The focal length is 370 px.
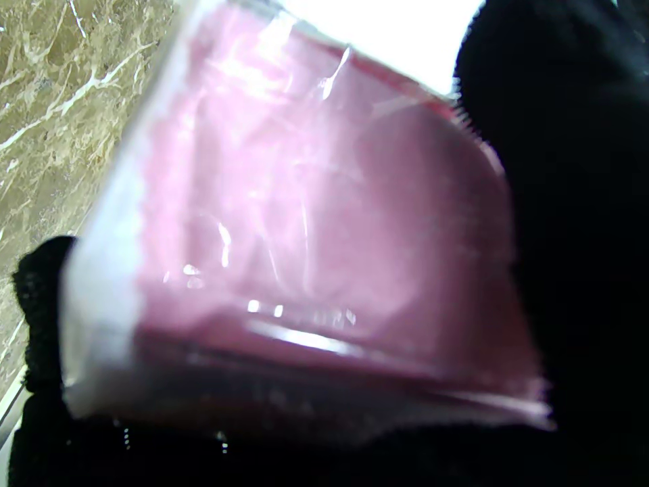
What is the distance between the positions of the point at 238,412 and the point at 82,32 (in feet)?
1.20

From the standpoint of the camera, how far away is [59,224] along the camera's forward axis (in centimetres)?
36.3

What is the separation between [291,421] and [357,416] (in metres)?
0.01

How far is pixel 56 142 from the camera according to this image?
308mm

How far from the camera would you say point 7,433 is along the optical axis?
1.392 ft

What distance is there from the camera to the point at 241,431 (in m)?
0.06

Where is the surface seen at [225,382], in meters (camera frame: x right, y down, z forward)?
(-0.017, 0.023, 0.060)

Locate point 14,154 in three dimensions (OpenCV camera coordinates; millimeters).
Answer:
(-246, -71, 262)

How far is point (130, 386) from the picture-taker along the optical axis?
56 mm

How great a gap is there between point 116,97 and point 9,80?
164 mm

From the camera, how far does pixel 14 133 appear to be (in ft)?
0.83

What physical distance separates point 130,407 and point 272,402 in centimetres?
2.3

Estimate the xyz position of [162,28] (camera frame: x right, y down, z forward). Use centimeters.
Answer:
(-20.3, -27.0, 43.7)

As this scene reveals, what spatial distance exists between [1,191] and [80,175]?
0.11 m

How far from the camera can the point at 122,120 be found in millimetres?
419

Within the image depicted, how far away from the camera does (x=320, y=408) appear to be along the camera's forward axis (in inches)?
2.54

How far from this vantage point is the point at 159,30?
430 mm
